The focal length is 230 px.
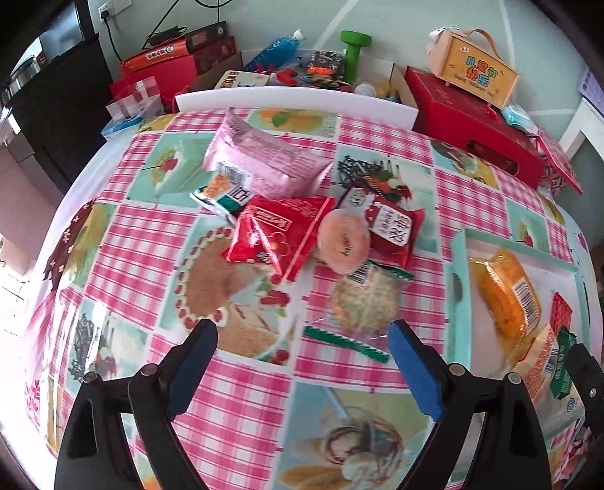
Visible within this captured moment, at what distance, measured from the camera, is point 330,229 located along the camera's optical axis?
6.38 inches

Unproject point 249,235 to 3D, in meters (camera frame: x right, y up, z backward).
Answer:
(-0.039, 0.018, -0.174)

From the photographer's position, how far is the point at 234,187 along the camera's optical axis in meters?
0.197

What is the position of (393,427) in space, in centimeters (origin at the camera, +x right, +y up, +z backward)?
(7.2, -13.2, -13.6)

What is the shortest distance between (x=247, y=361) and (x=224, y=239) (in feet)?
0.360

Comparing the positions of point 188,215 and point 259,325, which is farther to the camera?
point 188,215

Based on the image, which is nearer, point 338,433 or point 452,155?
point 338,433

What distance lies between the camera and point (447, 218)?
219 millimetres

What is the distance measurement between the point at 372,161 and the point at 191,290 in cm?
23.1

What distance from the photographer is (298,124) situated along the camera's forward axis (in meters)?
0.260

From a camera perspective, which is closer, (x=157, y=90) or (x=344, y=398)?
(x=344, y=398)

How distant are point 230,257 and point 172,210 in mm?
99

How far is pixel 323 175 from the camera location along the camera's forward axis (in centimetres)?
16.8

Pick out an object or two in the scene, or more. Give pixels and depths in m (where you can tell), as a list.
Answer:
- green dumbbell (355, 49)
- dark red packet (393, 230): 0.185 m
- pink packet (264, 162): 0.162 m
- round peach cake (344, 241): 0.166 m

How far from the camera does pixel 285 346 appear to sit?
6.52 inches

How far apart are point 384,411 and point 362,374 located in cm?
3.8

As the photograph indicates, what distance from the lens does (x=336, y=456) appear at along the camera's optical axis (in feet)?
0.416

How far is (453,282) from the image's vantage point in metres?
0.190
